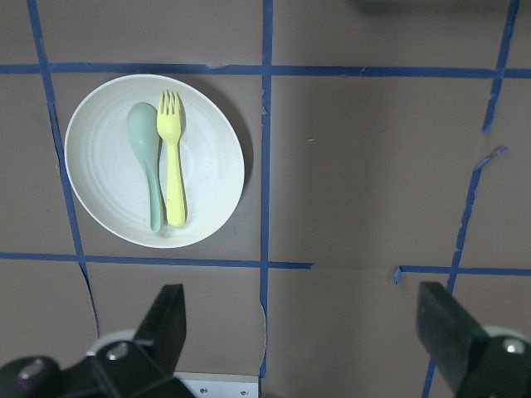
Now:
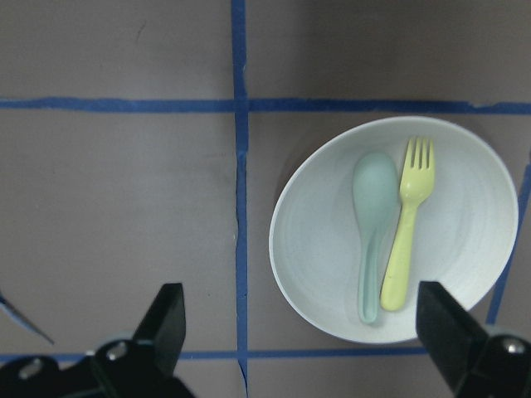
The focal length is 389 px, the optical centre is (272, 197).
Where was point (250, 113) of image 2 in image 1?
[51, 74]
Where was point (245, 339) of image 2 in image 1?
[80, 246]
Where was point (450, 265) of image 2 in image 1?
[217, 193]
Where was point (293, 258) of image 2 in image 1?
[95, 182]
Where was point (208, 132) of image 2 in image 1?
[25, 87]
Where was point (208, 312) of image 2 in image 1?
[50, 223]
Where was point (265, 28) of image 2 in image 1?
[50, 13]
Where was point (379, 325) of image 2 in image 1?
[167, 237]
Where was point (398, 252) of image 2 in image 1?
[169, 179]
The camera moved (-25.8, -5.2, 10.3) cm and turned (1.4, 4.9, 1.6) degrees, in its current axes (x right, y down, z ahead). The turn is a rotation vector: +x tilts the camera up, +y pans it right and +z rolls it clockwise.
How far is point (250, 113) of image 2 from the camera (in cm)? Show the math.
Same point in image 1: (51, 74)
Lens distortion: small
Corrected for the turn = (51, 74) rotated by (-1.4, -4.9, -1.6) degrees = (3, 85)
Shift in x = 3 - 250 = -247 px
Pixels from centre = 3 - 272 = -269 px
Depth = (focal length * move right - pixels from centre * move ahead) / shift = (389 * (-25.8) - (-269) * 10.3) / (-247) = (-10036.2 - (-2770.7)) / (-247) = -7265.5 / (-247) = 29.4 cm
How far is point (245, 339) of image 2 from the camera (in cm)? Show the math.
Same point in image 1: (80, 246)
Lens distortion: small
Corrected for the turn = (80, 246) rotated by (-1.4, -4.9, -1.6) degrees = (38, 264)
Shift in x = 38 - 245 = -207 px
Pixels from centre = 38 - 272 = -234 px
Depth = (focal length * move right - pixels from centre * move ahead) / shift = (389 * (-25.8) - (-234) * 10.3) / (-207) = (-10036.2 - (-2410.2)) / (-207) = -7626 / (-207) = 36.8 cm
